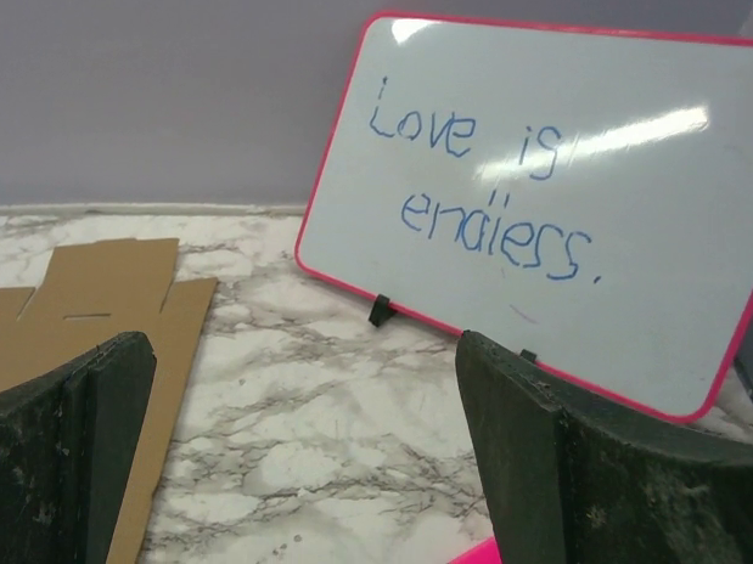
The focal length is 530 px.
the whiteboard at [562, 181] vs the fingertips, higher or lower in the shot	higher
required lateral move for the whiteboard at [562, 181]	right
